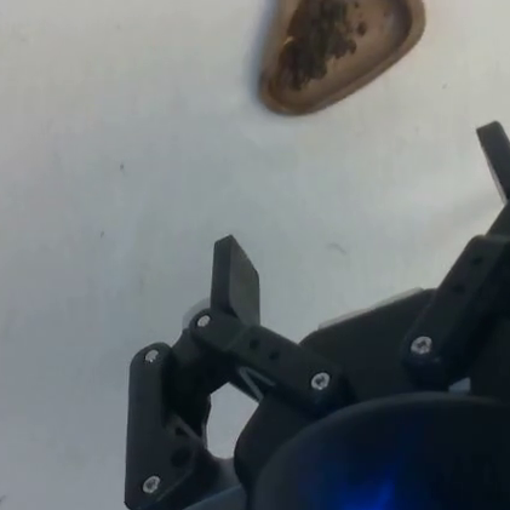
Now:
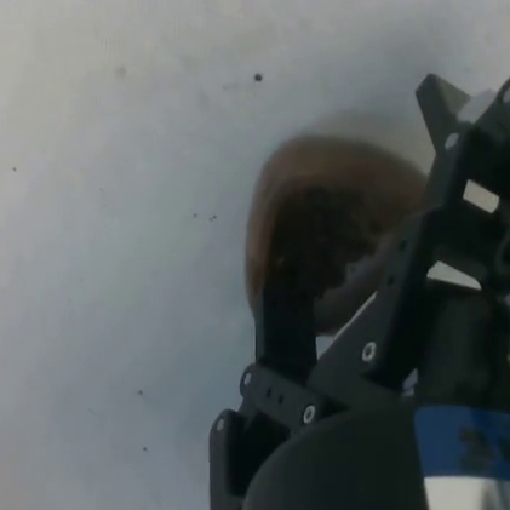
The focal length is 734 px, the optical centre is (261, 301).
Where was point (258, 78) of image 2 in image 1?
out of view
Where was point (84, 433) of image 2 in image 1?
[53, 206]
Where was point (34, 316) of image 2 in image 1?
[61, 59]
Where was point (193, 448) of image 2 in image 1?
[145, 244]
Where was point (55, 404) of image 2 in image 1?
[39, 164]
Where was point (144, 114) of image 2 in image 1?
out of view
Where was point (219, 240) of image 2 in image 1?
[241, 17]
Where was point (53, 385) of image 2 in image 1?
[47, 142]
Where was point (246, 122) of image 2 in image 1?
out of view
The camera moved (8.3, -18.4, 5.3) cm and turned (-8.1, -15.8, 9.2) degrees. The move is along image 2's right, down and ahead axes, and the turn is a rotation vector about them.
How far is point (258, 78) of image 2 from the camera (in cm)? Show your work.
Match in image 1: out of view, so can't triangulate
Depth ≈ 25.7 cm
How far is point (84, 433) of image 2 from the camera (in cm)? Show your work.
Match in image 1: (53, 206)
Lens distortion: small
Without the rotation = (53, 206) rotated by (8.1, 15.8, -9.2) degrees = (237, 122)
Shift in y = 122 - 433 = -311 px
Pixels from centre = 122 - 301 = -179 px
Depth = (focal length * move down - pixels from centre * move ahead) / shift = (734 * (-18.4) - (-179) * 5.3) / (-311) = (-13505.6 - (-948.7)) / (-311) = -12556.9 / (-311) = 40.4 cm
